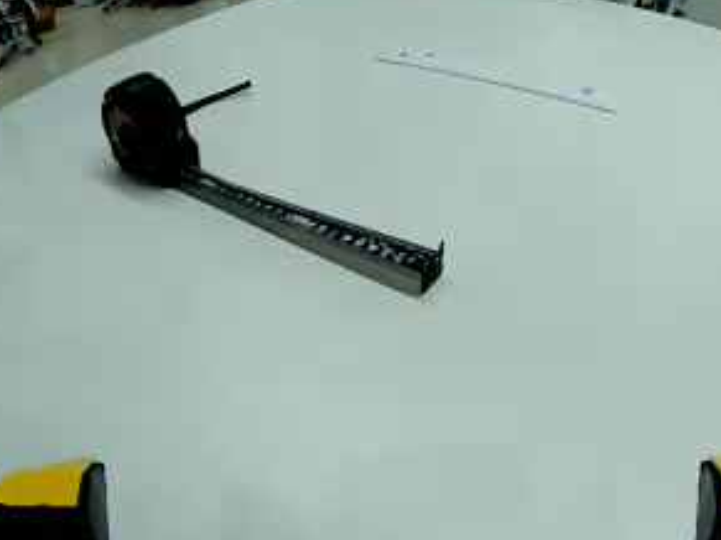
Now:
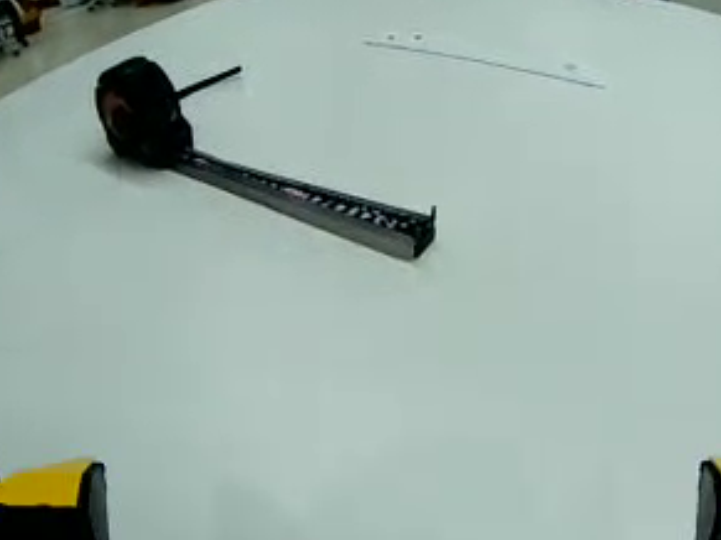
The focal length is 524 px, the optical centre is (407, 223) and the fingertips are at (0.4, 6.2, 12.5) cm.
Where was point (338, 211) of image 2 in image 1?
[344, 242]
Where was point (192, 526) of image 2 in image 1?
[193, 532]
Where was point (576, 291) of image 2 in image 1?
[582, 322]
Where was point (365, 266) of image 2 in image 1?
[371, 293]
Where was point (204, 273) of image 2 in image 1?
[207, 299]
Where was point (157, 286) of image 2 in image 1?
[159, 309]
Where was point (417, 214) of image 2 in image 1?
[425, 248]
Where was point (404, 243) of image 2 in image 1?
[411, 277]
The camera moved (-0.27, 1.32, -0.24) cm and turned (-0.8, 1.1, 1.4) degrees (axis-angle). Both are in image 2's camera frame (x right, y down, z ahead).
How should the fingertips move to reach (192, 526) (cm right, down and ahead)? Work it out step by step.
Match in image 1: (193, 532)
Lens distortion: too large to triangulate
Estimated depth ≈ 17.8 cm
Right of the camera ≈ -9.0 cm
Down from the camera ≈ 12.6 cm
From the fingertips = (right, down, depth) − fingertips = (-9.0, 12.6, 17.8) − (0.4, 6.2, 12.5) = (-9.4, 6.4, 5.3) cm
Would the fingertips close on that exact spot? no
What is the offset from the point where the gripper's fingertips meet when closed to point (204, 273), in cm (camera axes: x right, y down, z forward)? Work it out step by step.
Match in image 1: (207, 299)
Lens distortion: small
Corrected for the turn = (207, 299) rotated by (0.8, -1.1, -1.4) degrees = (198, 297)
Shift in y = 297 − 273 = 24 px
Pixels from centre = 297 − 223 = 74 px
Depth = (focal length × move down − pixels from centre × move ahead) / shift = (524 × 1.32 − 74 × (-0.24)) / 24 = (691.68 − (-17.76)) / 24 = 709.44 / 24 = 29.6 cm
Right of the camera ≈ -12.2 cm
Down from the camera ≈ 3.0 cm
From the fingertips = (right, down, depth) − fingertips = (-12.2, 3.0, 29.6) − (0.4, 6.2, 12.5) = (-12.6, -3.2, 17.1) cm
Would the fingertips close on that exact spot? no
